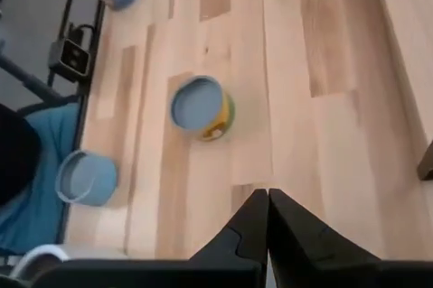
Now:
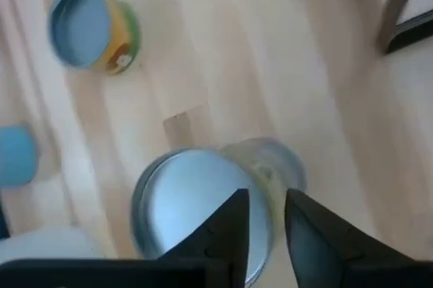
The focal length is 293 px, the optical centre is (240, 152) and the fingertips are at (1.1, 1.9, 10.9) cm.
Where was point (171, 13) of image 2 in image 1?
[262, 111]
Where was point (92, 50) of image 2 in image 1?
[197, 121]
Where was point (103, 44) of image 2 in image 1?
[208, 120]
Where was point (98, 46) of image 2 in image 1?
[203, 120]
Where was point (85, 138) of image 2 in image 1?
[161, 183]
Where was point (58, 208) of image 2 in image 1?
[115, 234]
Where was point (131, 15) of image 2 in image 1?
[232, 105]
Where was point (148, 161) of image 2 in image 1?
[209, 215]
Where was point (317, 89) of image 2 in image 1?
[365, 192]
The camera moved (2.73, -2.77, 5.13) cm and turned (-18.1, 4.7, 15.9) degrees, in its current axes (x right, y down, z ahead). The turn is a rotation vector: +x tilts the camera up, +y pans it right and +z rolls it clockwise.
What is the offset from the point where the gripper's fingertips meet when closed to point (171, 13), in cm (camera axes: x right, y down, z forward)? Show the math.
Same point in image 1: (262, 111)
Lens distortion: small
Without the rotation = (262, 111) rotated by (18.1, -4.7, -15.9) degrees = (212, 8)
Parallax in x = 212 − 171 = 41 px
Pixels from centre = 212 − 240 = -28 px
Depth = (focal length × move right − pixels from centre × move ahead) / parallax = (293 × 2.73 − (-28) × 5.13) / 41 = (799.89 − (-143.64)) / 41 = 943.53 / 41 = 23.0 cm
Right of the camera = (x − centre x) × depth / focal length = (171 − 240) × 23.0 / 293 = -5.4 cm
Down from the camera = (y − centre y) × depth / focal length = (13 − 152) × 23.0 / 293 = -10.9 cm
From the fingertips = (right, down, depth) − fingertips = (-5.4, -10.9, 23.0) − (1.1, 1.9, 10.9) = (-6.5, -12.8, 12.1) cm
Between the fingers? no
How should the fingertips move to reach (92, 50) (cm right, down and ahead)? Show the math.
Same point in image 1: (197, 121)
Lens distortion: small
Without the rotation = (197, 121) rotated by (18.1, -4.7, -15.9) degrees = (146, 39)
Parallax in x = 146 − 92 = 54 px
Pixels from centre = 146 − 240 = -94 px
Depth = (focal length × move right − pixels from centre × move ahead) / parallax = (293 × 2.73 − (-94) × 5.13) / 54 = (799.89 − (-482.22)) / 54 = 1282.11 / 54 = 23.7 cm
Right of the camera = (x − centre x) × depth / focal length = (92 − 240) × 23.7 / 293 = -12.0 cm
Down from the camera = (y − centre y) × depth / focal length = (50 − 152) × 23.7 / 293 = -8.3 cm
From the fingertips = (right, down, depth) − fingertips = (-12.0, -8.3, 23.7) − (1.1, 1.9, 10.9) = (-13.1, -10.2, 12.8) cm
Between the fingers? no
